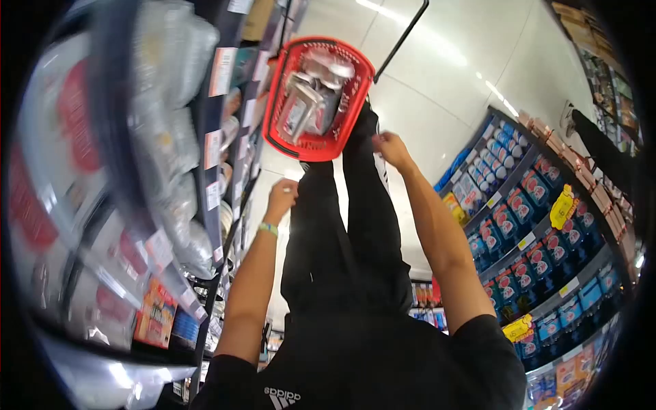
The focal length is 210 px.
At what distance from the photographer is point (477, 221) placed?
3.086 ft

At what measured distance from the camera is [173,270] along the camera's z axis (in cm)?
30.5

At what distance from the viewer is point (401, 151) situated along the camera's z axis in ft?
1.507

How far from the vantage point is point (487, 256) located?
82.2cm

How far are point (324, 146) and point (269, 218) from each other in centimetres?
48.5

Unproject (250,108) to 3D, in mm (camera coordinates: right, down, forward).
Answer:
(-251, -284, 584)

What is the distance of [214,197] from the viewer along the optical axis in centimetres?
49.8

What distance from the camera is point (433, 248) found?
341mm

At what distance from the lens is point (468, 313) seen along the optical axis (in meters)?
0.209

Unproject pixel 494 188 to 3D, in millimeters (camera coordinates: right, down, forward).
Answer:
(903, -60, 890)

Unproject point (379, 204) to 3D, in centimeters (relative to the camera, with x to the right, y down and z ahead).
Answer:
(13.6, 1.6, 57.1)

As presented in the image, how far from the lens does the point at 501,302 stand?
0.621m

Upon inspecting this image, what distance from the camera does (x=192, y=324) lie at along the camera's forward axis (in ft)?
1.807
